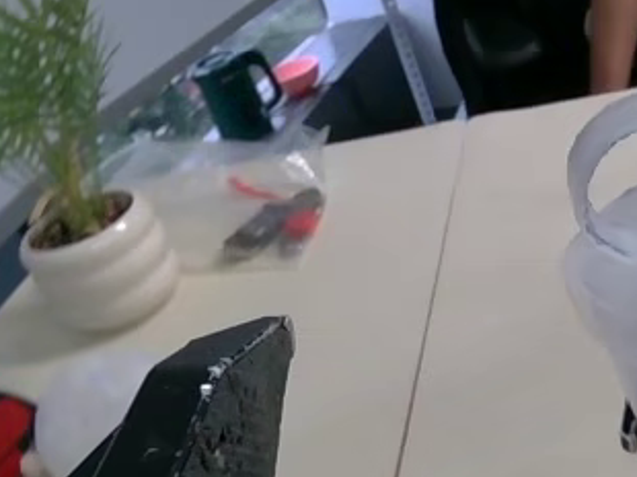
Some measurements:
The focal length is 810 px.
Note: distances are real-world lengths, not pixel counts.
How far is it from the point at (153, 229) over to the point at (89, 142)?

7.3 cm

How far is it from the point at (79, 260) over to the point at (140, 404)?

51.9 cm

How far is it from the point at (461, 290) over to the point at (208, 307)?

18.8 cm

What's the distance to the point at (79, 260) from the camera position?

57.6 cm

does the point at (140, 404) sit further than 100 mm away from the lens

No

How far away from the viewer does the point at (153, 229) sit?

61.0 cm

